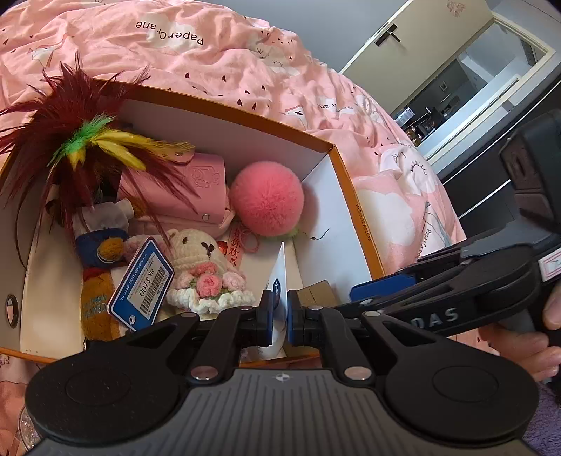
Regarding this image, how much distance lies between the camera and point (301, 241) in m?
0.326

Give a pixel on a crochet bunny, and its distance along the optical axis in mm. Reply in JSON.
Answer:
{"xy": [200, 267], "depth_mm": 187}

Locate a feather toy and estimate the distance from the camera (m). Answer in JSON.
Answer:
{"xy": [81, 140], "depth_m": 0.114}

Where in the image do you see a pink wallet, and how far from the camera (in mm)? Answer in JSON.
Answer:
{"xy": [209, 198], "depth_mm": 239}

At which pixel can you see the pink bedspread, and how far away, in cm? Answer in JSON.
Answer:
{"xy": [217, 53], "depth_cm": 49.2}

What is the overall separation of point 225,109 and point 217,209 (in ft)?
0.316

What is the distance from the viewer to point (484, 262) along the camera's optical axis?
10.5 cm

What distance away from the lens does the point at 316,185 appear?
313mm

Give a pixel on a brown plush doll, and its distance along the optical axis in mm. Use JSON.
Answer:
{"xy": [96, 291], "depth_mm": 135}

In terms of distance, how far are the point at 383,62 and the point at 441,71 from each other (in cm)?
70.3

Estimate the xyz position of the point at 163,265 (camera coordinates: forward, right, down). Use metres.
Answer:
(0.173, -0.085, 0.022)

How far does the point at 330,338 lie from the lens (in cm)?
7.8

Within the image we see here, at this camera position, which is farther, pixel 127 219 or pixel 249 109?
pixel 249 109

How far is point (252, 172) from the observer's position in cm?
27.0

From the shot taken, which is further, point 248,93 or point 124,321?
point 248,93

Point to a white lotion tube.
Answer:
(281, 277)

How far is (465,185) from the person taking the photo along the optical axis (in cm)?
166.9

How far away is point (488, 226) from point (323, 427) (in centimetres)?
204.8

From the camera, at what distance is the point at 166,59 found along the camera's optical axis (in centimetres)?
39.2

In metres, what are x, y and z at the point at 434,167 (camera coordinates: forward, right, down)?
(1.909, 1.291, -0.574)

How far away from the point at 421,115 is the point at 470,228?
11.346 feet

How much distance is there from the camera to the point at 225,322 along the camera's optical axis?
0.291ft

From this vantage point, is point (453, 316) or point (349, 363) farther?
point (453, 316)
